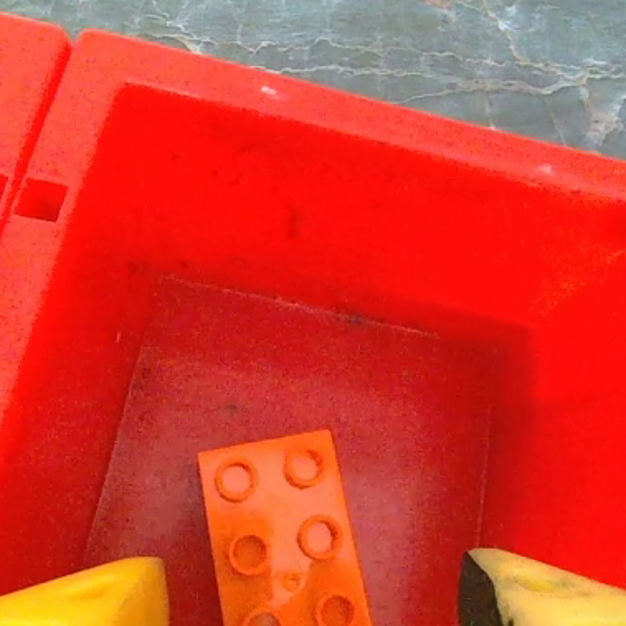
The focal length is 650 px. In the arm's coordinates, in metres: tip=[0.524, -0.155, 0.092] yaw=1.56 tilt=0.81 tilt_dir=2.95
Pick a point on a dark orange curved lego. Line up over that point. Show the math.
Dark orange curved lego: at (281, 534)
Where the gripper would land: (273, 584)
Offset right in the image ≈ 0.002 m
Offset up in the image ≈ 0.010 m
Image right, in the arm's axes = (cos(yaw), sin(yaw)) = (cos(1.56), sin(1.56)) = (0.011, 1.000)
Image up, in the arm's axes = (-sin(yaw), cos(yaw)) = (-1.000, 0.011)
Move = offset right × image right + offset up × image up = 0.002 × (0.011, 1.000) + 0.010 × (-1.000, 0.011) = (-0.010, 0.002) m
New position = tip + move = (0.524, -0.155) + (-0.010, 0.002) = (0.514, -0.153) m
Length of the move = √((-0.010)² + 0.002²) = 0.010 m
Lined up before moving (within 0.02 m)? 0.010 < 0.02, so yes
